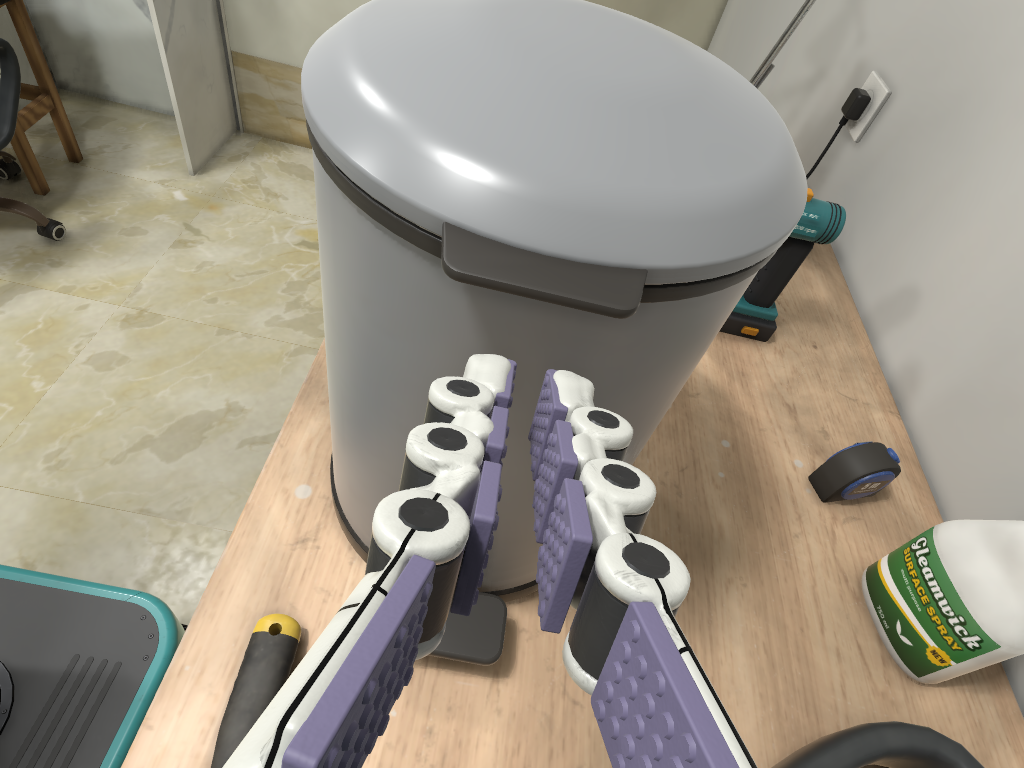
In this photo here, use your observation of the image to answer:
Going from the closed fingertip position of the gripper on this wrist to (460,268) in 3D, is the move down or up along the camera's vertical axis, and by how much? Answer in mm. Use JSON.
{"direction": "up", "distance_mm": 50}

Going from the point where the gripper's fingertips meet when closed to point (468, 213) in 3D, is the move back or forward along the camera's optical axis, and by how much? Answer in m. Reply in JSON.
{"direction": "forward", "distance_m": 0.062}

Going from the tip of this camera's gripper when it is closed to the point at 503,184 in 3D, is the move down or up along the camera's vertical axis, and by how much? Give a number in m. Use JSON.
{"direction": "up", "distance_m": 0.083}

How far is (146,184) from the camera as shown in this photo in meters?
2.09

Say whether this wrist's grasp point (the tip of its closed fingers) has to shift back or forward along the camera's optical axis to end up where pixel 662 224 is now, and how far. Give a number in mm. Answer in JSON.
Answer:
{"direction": "forward", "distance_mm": 69}

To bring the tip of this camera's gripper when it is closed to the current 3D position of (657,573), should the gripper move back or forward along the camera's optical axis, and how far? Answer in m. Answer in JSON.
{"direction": "back", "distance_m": 0.059}

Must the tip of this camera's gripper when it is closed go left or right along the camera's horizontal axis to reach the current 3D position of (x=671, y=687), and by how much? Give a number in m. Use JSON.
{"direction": "right", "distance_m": 0.017}

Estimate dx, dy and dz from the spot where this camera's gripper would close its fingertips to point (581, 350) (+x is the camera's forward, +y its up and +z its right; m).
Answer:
(0.104, 0.026, 0.027)

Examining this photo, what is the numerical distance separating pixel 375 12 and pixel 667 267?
0.603 ft

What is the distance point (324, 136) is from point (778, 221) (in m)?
0.19

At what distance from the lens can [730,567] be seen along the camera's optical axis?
552mm

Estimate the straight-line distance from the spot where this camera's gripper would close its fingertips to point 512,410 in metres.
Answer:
0.14

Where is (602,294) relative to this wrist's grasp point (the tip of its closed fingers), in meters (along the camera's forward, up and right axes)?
(0.055, 0.043, 0.029)

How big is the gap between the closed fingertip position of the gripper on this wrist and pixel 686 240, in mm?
117

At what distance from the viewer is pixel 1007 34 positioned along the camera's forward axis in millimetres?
706

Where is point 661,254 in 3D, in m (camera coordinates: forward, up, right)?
(0.219, 0.048, 0.056)

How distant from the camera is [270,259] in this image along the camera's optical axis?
196.5cm

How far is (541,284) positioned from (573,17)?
0.534 feet

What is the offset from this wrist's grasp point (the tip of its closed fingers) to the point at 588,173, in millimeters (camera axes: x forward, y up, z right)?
(67, 89, 26)

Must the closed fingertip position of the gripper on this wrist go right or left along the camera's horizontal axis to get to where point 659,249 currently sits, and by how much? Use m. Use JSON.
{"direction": "right", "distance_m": 0.052}
